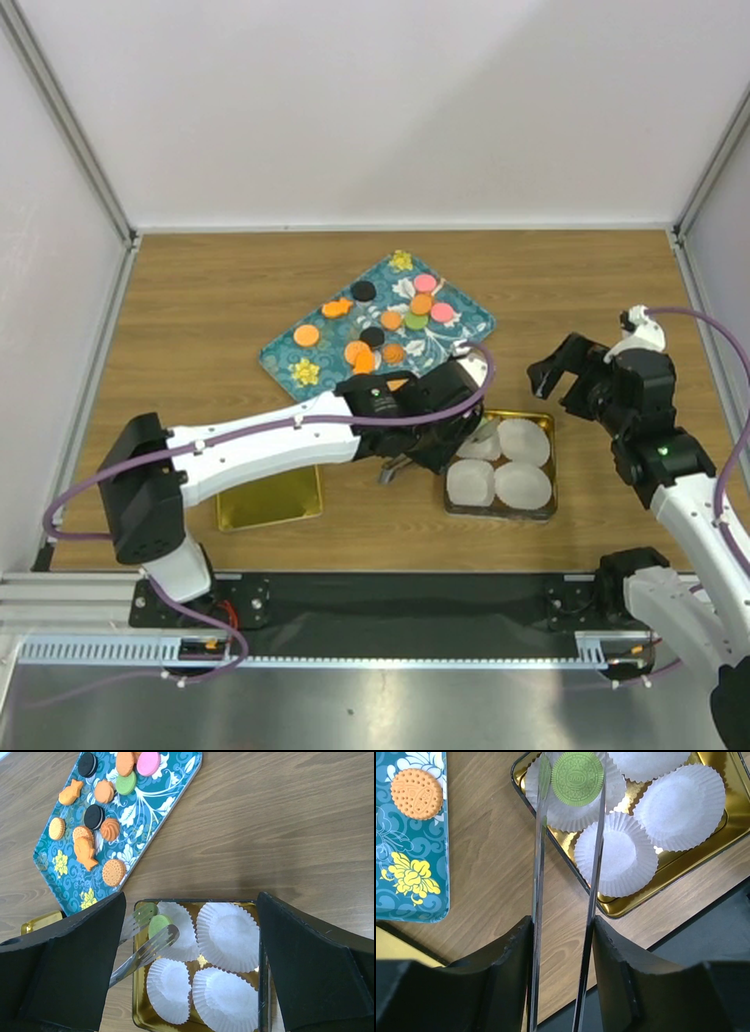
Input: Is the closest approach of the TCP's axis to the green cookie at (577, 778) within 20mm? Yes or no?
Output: No.
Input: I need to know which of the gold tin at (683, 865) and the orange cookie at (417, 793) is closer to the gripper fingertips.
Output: The gold tin.
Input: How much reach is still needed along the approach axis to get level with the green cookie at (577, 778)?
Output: ~107mm.
